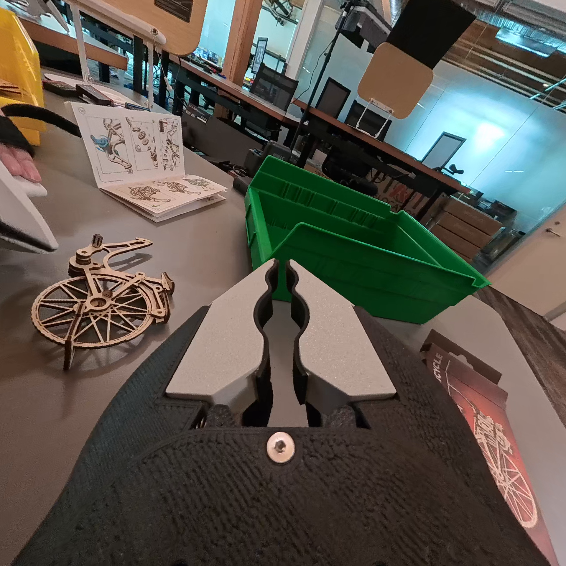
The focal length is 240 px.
Q: What's the distance from my viewpoint to the green bin seen at x=367, y=260? Round it.
A: 0.24 m
Q: Compare the depth of the grey table seen at x=199, y=244 and the open instruction booklet seen at x=144, y=171; which is closer to the camera?
A: The grey table
Q: Measure the green bin seen at x=367, y=260 to the open instruction booklet seen at x=144, y=171, straight line. Round it.
A: 0.34 m
Q: depth from camera for the surface at x=424, y=330
Round it.
A: 0.36 m
Q: Seen from the camera, which is farther off, the surface at x=394, y=91 or the brown kit box seen at x=489, y=443?
A: The surface at x=394, y=91
Q: What's the range from the camera to the surface at x=531, y=357? Round it.
A: 2.15 m
Q: In this picture, how far from the camera is the surface at x=13, y=342? Round it.
A: 0.15 m
Q: distance from the surface at x=394, y=91 to the grey table seen at x=199, y=244? Round it.
A: 1.60 m
